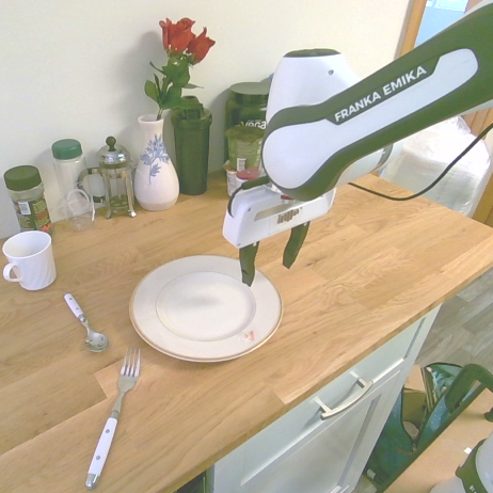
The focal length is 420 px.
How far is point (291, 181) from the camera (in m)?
0.432
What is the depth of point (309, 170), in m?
0.413
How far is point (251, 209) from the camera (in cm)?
56.8
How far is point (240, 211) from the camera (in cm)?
56.4
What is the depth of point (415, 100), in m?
0.334
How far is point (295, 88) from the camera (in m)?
0.494
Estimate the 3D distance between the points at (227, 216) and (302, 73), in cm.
20.2
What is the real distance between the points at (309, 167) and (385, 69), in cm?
10.4
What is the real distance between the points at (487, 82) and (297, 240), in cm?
39.9
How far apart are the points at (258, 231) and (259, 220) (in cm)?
1.8
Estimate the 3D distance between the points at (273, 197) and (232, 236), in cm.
7.8
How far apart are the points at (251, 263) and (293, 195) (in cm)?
21.1
